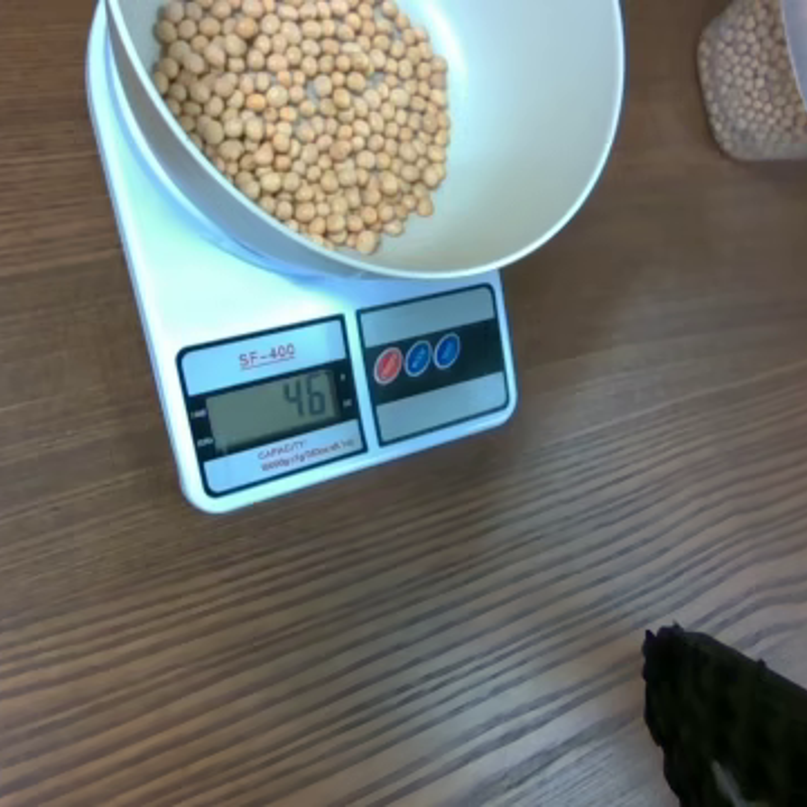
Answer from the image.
the scale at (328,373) forward separation from the fingertips along the approach axis: 18.4 cm
sideways alignment to the bowl at (532,52): Right: 7.4 cm
Aim at the bowl at (532,52) image vertical direction: Up
remaining end effector advance to the bowl at (532,52): 21.9 cm
